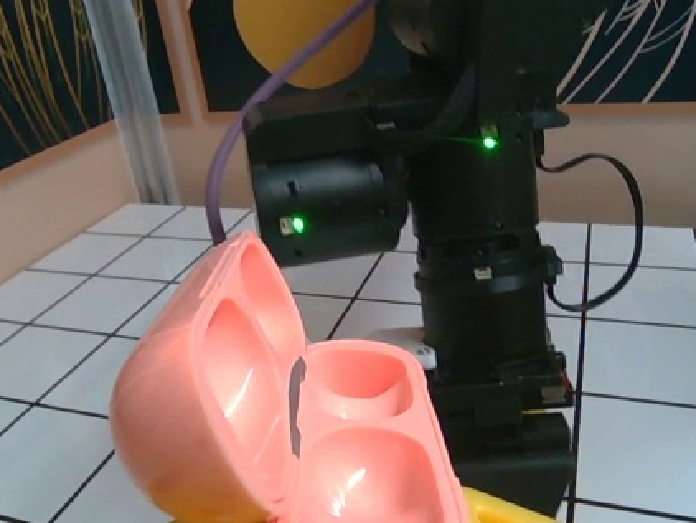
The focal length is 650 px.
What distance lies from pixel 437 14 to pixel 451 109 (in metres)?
0.035

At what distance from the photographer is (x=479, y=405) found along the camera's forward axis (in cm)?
26.3

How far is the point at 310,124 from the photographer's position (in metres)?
0.258

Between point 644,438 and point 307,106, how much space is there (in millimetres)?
304

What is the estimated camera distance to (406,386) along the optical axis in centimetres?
9.0

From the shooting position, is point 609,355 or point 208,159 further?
point 208,159

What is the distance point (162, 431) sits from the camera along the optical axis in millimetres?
62

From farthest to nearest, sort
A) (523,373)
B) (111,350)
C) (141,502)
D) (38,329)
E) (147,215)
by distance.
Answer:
(147,215)
(38,329)
(111,350)
(141,502)
(523,373)

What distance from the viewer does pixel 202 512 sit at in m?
0.066

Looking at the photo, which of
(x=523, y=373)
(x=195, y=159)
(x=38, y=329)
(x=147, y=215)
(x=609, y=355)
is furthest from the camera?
(x=195, y=159)

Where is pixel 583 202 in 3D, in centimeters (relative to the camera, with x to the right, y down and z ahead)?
(26.9, -6.8, 75.2)

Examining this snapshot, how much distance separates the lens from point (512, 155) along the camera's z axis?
0.890 ft

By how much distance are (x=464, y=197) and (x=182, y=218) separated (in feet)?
2.003

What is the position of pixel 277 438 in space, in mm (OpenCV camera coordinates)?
(-8, 20, 75)

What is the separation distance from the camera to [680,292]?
0.558 metres

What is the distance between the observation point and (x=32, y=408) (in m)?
0.500

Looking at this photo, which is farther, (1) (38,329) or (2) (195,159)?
(2) (195,159)

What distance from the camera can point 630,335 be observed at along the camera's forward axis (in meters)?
0.508

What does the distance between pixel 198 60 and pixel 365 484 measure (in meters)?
0.839

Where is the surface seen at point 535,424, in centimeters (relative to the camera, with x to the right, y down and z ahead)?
(8.0, 7.0, 27.5)

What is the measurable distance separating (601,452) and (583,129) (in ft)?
1.399

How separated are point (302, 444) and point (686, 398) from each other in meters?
0.437

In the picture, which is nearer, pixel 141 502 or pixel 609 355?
pixel 141 502
